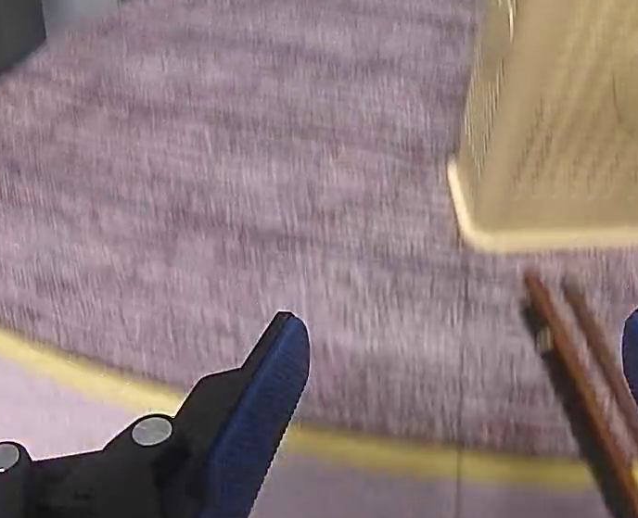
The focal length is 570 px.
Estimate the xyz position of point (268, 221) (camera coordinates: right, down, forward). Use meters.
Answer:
(-0.024, -0.017, 0.270)

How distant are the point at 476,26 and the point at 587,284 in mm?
252

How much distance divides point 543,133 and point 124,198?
0.202m

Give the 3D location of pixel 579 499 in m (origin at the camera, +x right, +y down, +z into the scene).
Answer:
(0.088, 0.092, 0.179)

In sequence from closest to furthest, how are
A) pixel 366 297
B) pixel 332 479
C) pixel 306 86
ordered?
pixel 332 479 → pixel 366 297 → pixel 306 86

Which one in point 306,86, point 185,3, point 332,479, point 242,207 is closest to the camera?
point 332,479

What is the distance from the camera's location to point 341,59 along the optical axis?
363mm

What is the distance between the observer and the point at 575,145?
20.8 cm

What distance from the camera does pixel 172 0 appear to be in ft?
1.372

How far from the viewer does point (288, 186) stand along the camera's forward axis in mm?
285

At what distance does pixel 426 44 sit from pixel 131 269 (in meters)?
0.260

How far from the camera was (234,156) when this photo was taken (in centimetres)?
29.9

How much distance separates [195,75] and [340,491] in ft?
0.874

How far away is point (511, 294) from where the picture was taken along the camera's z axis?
9.49 inches

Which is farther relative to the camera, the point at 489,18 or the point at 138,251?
the point at 138,251

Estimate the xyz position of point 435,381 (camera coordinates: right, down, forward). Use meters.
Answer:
(0.043, 0.048, 0.216)

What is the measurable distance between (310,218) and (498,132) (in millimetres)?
100

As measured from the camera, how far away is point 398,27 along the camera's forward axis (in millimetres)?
397

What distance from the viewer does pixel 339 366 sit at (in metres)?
0.221

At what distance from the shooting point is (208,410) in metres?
0.091

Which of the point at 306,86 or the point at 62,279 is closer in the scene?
the point at 62,279

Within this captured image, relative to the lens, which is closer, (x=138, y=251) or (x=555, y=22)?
(x=555, y=22)

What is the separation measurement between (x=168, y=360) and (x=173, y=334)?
12 millimetres
